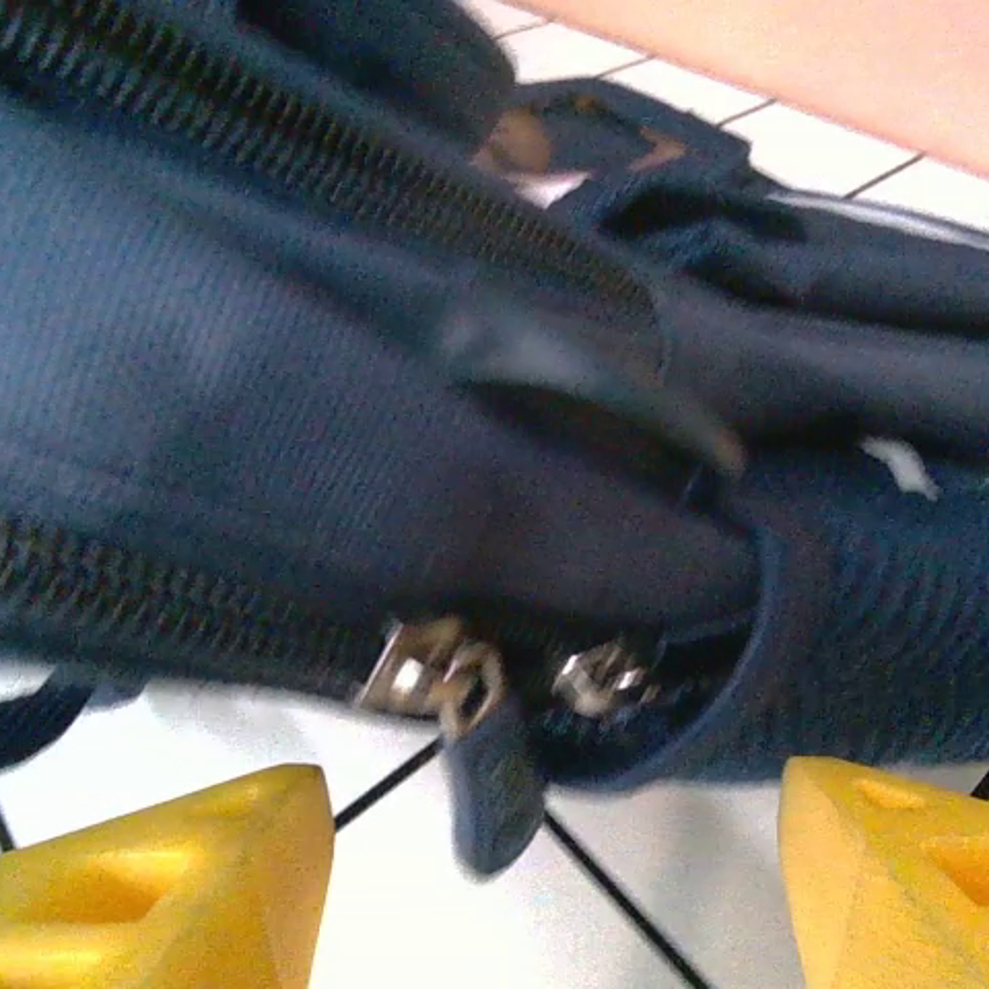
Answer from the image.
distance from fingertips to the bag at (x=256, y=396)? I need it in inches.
2.2 inches.

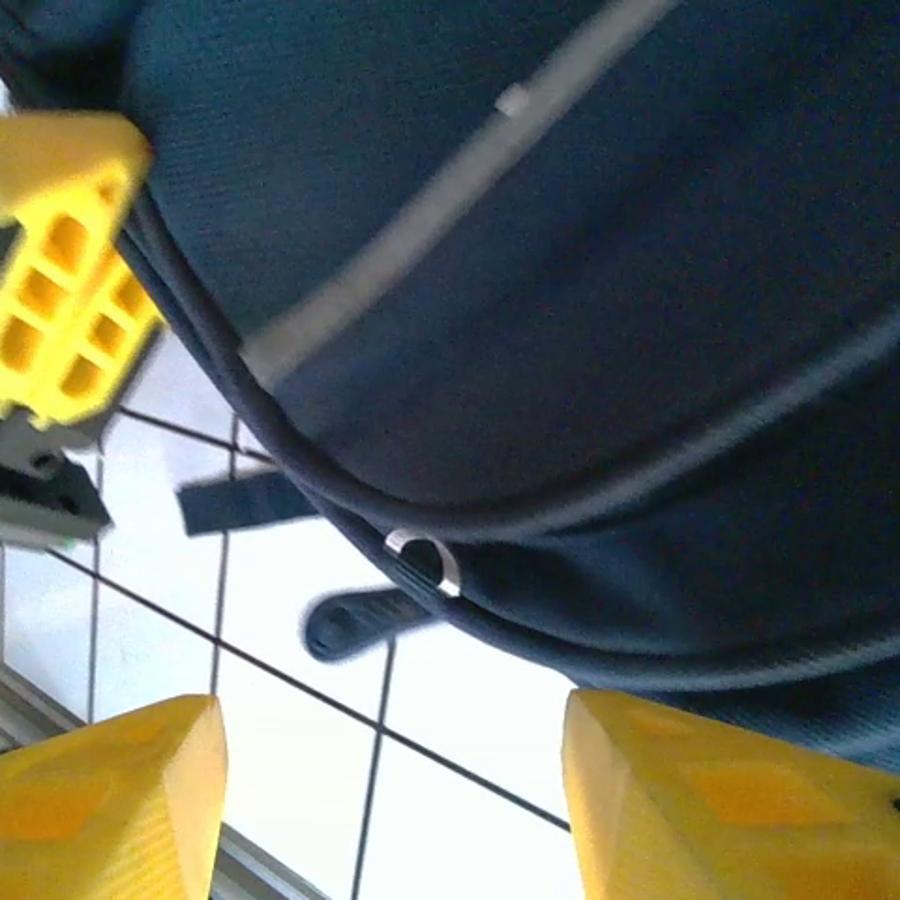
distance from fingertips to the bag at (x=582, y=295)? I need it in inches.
3.2 inches.

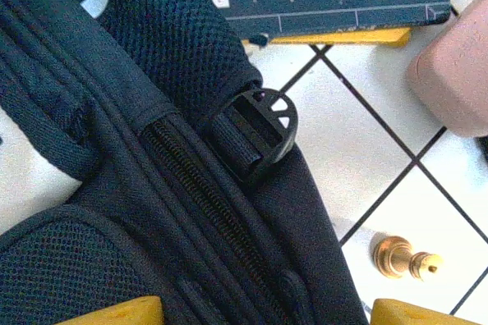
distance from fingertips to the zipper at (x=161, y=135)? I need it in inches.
2.9 inches.

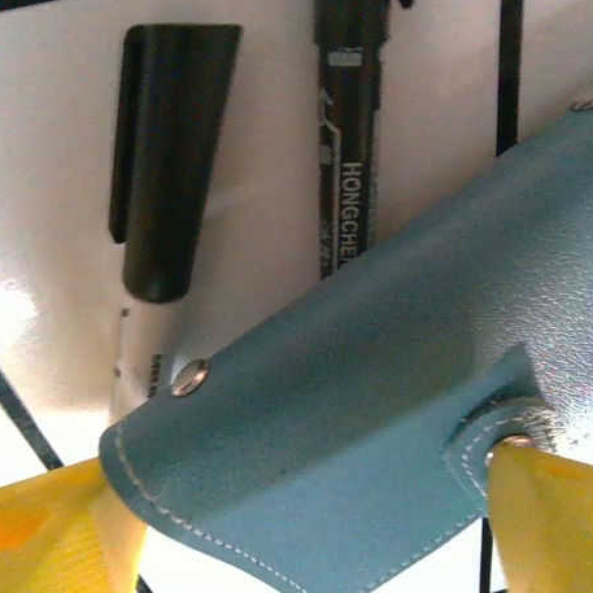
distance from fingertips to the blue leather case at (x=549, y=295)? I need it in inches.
2.0 inches.

